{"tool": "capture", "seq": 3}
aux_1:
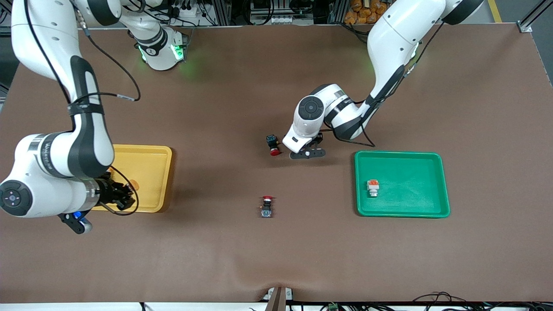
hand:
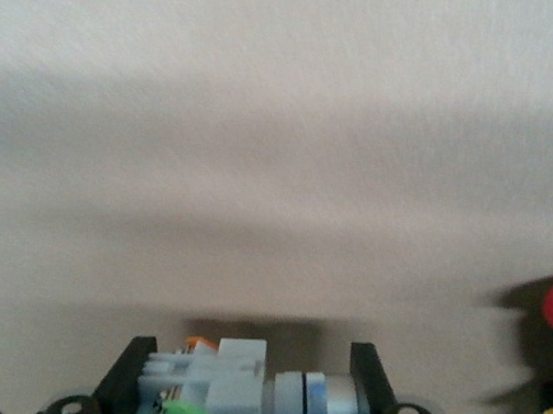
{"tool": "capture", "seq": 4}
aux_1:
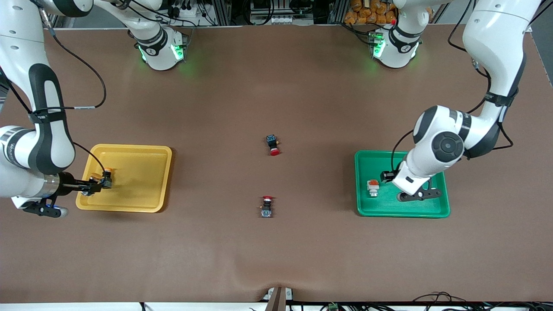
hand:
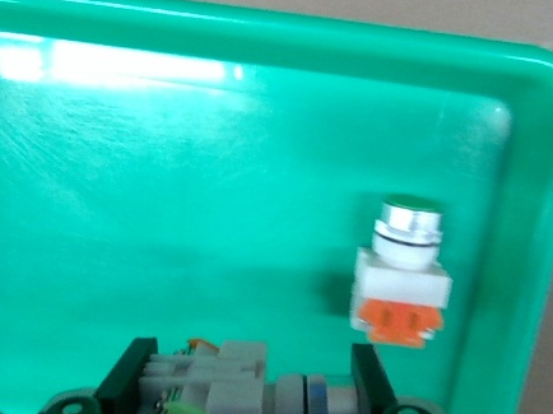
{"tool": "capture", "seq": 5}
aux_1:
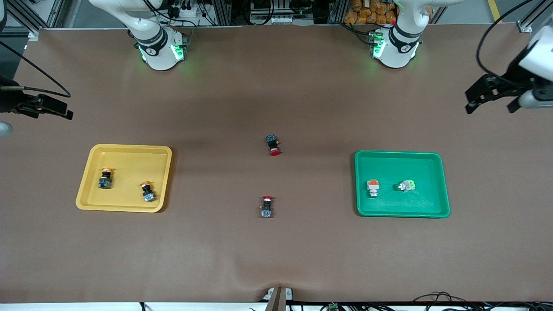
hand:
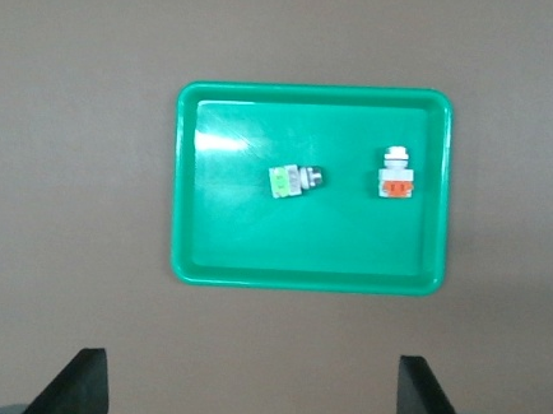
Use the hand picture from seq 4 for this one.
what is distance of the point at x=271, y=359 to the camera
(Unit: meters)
0.257 meters

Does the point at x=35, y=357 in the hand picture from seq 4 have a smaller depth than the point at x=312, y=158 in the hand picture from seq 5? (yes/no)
yes

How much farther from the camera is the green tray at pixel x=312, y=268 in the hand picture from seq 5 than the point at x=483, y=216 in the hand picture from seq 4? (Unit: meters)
0.404 meters

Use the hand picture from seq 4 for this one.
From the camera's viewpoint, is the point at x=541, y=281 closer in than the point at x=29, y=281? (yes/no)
yes

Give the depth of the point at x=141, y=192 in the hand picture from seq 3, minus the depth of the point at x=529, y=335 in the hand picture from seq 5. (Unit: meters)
-0.471 meters

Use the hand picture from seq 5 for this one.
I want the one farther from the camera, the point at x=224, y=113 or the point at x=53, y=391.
the point at x=224, y=113

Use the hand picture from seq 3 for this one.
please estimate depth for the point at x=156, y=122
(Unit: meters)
0.151 meters

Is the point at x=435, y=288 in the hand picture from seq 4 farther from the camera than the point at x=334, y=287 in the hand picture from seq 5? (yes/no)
no

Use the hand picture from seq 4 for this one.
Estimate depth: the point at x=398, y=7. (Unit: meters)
0.217 meters

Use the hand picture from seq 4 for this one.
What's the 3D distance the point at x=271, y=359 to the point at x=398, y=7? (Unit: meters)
0.181 meters

